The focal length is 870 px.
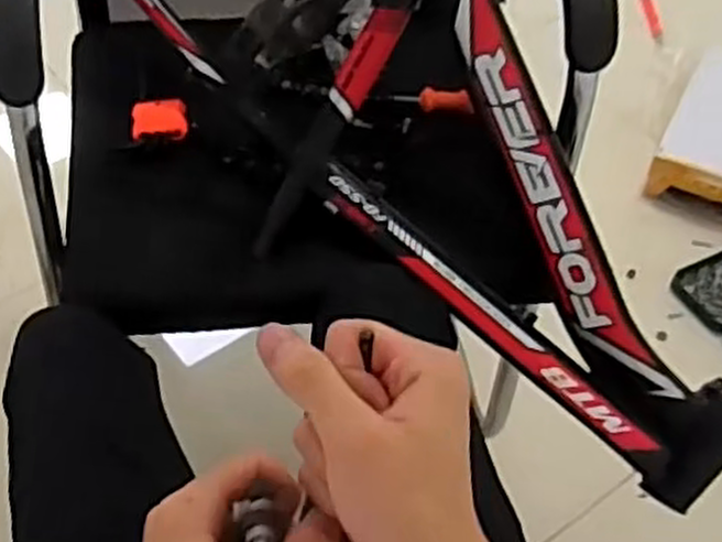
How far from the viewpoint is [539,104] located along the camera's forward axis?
806 millimetres

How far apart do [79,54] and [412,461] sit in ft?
2.783

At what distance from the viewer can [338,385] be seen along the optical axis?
32.3 centimetres

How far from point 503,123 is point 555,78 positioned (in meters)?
0.069

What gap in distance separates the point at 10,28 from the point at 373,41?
31.0 cm

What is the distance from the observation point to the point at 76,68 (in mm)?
1004

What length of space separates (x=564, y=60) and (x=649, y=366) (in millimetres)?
279

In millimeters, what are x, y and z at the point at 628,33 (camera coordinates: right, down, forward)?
(517, -452, 1891)

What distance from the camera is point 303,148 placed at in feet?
2.669

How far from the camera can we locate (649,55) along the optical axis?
1.826 m

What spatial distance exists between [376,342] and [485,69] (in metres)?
0.509

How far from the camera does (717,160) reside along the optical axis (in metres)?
1.516

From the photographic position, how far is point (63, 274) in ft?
2.659

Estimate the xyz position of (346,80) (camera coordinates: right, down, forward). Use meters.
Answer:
(-0.018, -0.166, 0.822)

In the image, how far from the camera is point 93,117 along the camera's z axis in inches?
35.75

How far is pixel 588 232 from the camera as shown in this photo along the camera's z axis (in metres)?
0.793

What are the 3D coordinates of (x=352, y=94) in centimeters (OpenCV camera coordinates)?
(-1.2, -15.4, 81.9)
